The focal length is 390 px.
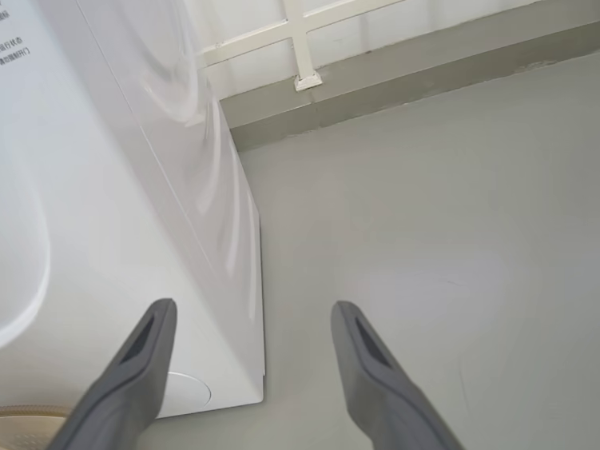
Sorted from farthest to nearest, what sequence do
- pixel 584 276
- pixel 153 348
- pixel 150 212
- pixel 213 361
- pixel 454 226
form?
pixel 454 226
pixel 584 276
pixel 213 361
pixel 150 212
pixel 153 348

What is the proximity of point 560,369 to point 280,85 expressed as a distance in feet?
2.986

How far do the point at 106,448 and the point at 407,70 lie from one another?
1.061m

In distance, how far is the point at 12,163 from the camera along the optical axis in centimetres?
25.4

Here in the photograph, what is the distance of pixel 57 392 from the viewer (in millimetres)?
413

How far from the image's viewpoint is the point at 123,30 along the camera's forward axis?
0.291 metres

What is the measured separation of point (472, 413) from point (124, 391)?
452 mm

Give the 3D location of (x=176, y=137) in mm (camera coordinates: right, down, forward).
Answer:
(-114, -82, 358)

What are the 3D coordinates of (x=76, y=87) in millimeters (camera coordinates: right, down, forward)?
(-133, -83, 222)

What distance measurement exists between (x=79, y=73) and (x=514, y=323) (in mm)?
519

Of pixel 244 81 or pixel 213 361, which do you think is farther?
pixel 244 81

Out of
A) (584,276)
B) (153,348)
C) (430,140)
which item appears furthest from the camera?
(430,140)

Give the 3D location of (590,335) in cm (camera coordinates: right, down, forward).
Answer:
(32.0, 12.3, 47.1)

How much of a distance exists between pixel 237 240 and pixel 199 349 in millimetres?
175

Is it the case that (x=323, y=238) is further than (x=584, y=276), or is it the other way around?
(x=323, y=238)

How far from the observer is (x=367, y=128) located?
973mm

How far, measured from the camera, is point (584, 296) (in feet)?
1.674

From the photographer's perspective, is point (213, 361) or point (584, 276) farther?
point (584, 276)

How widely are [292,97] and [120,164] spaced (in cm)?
83.6

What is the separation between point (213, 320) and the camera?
36.1 cm

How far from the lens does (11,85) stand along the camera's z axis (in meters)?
0.214

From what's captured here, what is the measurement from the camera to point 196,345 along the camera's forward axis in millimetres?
378

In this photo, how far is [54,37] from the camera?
20.7 centimetres
